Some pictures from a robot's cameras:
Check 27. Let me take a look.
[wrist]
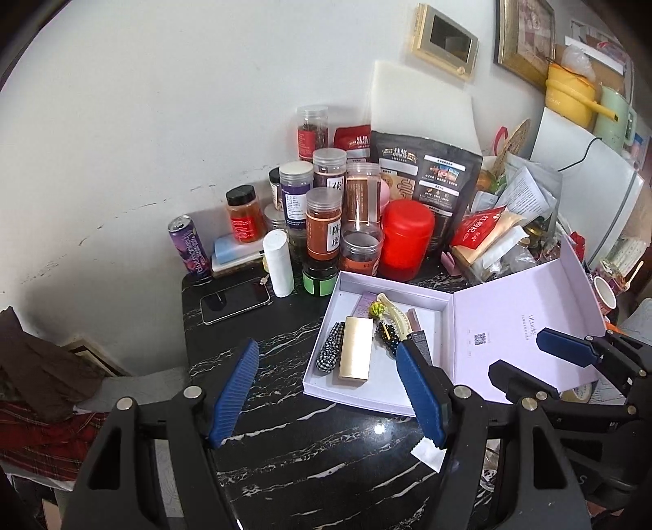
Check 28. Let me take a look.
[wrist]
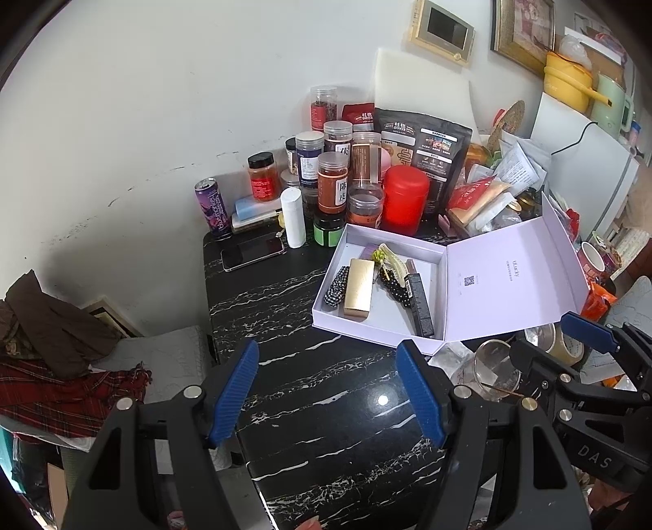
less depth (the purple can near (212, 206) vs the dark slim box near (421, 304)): the dark slim box
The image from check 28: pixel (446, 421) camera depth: 0.064 m
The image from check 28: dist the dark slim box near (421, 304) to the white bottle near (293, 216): 0.295 m
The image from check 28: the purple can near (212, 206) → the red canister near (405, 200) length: 0.430 m
